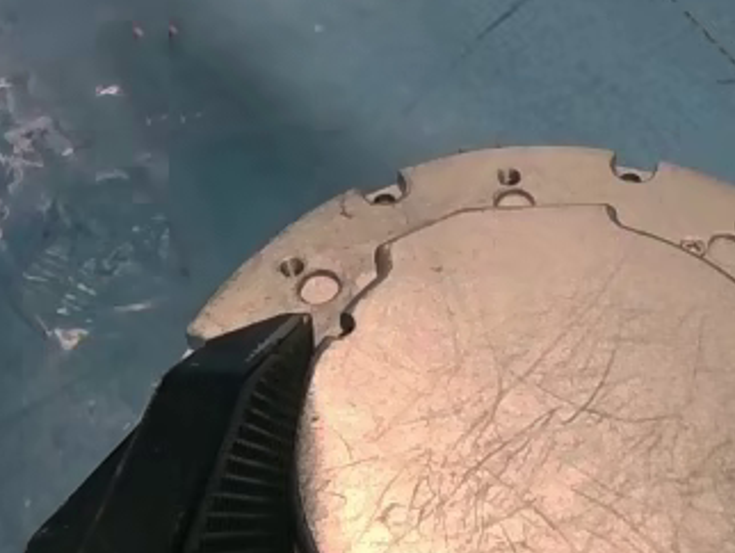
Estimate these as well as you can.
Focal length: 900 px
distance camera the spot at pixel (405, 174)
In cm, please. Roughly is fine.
~12 centimeters
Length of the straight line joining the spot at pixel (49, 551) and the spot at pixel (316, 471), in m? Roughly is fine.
~0.03 meters
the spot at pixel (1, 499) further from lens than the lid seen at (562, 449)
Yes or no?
yes
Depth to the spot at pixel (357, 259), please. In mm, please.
~113 millimeters
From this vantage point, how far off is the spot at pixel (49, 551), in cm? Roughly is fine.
~7 centimeters
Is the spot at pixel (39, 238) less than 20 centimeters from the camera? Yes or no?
yes
